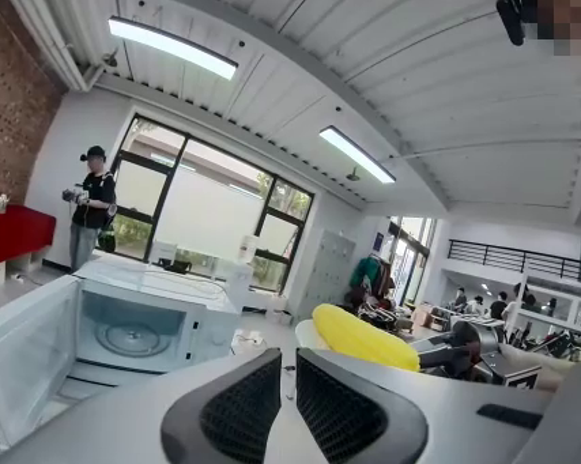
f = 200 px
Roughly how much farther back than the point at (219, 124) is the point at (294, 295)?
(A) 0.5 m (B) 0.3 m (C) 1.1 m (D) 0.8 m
(D)
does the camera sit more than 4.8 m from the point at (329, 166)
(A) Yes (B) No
(B)
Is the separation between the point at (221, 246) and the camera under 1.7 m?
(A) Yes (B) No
(B)
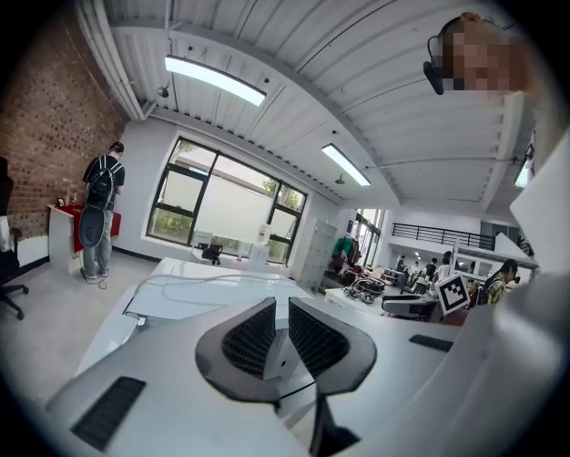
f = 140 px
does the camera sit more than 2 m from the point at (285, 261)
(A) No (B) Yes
(B)
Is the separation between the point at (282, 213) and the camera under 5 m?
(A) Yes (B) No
(A)
